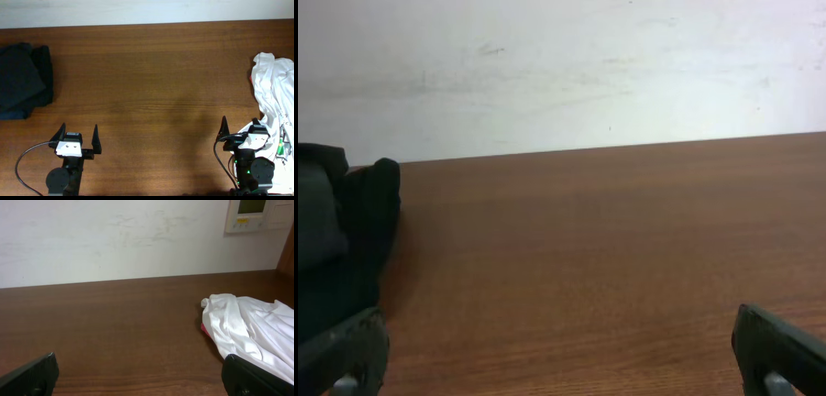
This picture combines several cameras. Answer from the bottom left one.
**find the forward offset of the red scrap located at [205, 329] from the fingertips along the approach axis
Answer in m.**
The gripper's remaining advance to be level with the red scrap located at [205, 329] is 0.223 m.

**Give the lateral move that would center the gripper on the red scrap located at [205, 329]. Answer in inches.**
The TCP must translate sideways to align with the red scrap located at [205, 329], by 5.1 in right.

